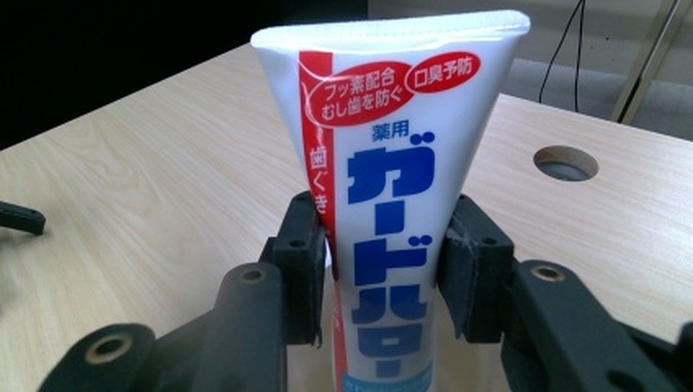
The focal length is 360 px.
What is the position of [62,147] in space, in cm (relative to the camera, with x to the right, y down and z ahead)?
(-35.8, -6.0, 44.6)

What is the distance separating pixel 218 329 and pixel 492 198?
26.4cm

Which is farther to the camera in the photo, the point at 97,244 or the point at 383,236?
the point at 97,244

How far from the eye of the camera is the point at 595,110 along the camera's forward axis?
3.716 ft

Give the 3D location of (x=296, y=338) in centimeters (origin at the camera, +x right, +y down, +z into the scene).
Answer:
(-1.1, 3.2, 8.0)

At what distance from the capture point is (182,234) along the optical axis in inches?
11.89

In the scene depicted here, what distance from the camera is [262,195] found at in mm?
324

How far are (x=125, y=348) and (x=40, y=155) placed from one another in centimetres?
52.5

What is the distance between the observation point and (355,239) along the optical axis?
0.09 m

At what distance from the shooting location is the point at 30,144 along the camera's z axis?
46.6 centimetres

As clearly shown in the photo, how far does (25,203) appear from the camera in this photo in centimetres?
37.0

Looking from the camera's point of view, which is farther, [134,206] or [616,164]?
[134,206]

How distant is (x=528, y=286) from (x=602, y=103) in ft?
4.38

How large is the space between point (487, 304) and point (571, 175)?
0.28m

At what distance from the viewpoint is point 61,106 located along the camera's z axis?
2.295 feet

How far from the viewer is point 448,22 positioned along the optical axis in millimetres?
68

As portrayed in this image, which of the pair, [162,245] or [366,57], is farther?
[162,245]

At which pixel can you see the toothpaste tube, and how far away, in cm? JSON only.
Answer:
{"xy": [393, 162], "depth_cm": 7.5}
